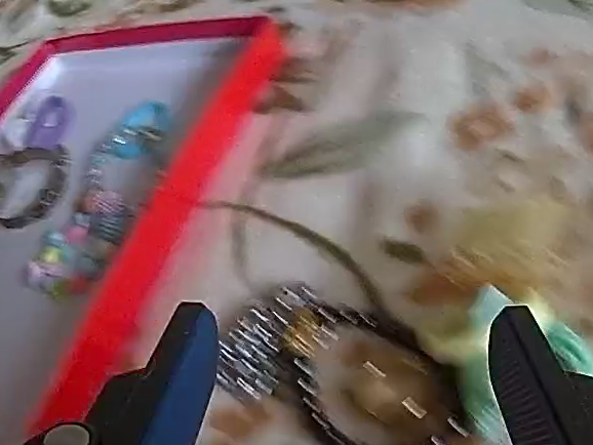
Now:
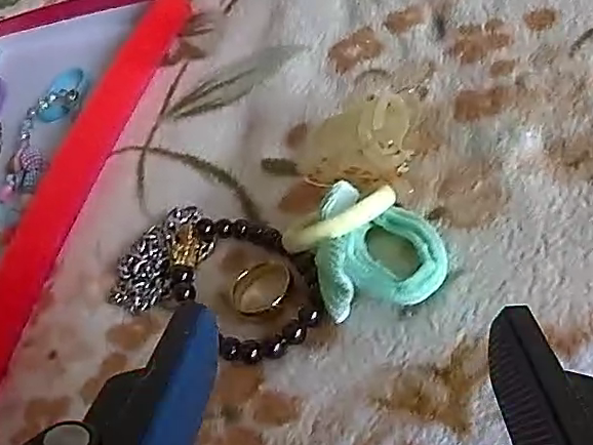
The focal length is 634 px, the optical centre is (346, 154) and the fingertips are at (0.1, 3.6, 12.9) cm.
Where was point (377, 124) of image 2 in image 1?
[529, 227]
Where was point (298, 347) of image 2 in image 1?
out of view
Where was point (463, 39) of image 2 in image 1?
out of view
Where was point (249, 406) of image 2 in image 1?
out of view
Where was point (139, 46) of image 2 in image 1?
[229, 87]
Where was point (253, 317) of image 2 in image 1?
[384, 421]
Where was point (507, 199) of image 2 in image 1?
out of view
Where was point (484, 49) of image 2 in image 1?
out of view
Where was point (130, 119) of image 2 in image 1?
[221, 170]
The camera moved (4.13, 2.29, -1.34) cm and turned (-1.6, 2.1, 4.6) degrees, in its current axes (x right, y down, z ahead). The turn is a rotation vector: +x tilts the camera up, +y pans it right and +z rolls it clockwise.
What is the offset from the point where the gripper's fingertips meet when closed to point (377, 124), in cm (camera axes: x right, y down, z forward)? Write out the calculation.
Match in image 1: (529, 227)
Lens distortion: small
With the camera's turn undone = (529, 227) rotated by (1.6, -2.1, -4.6) degrees = (508, 195)
Disparity in x = 508 - 377 = 131 px
Pixels from centre = 508 - 346 = 162 px
Depth = (focal length × move right - pixels from centre × move ahead) / disparity = (634 × 4.13 - 162 × (-1.34)) / 131 = (2618.42 - (-217.08)) / 131 = 2835.5 / 131 = 21.6 cm
Right of the camera = (x - centre x) × depth / focal length = (377 - 346) × 21.6 / 634 = 1.1 cm
Down from the camera = (y - centre y) × depth / focal length = (124 - 154) × 21.6 / 634 = -1.0 cm
Offset = (right, down, depth) - fingertips = (1.1, -1.0, 21.6) - (0.1, 3.6, 12.9) = (1.0, -4.6, 8.7) cm
Between the fingers? no
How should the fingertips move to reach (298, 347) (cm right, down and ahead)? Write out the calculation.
Match in image 1: out of view, so can't triangulate
Depth by eye ≈ 18.1 cm
Right of the camera ≈ -1.4 cm
Down from the camera ≈ 5.7 cm
Offset = (right, down, depth) - fingertips = (-1.4, 5.7, 18.1) - (0.1, 3.6, 12.9) = (-1.5, 2.1, 5.2) cm
Between the fingers? no
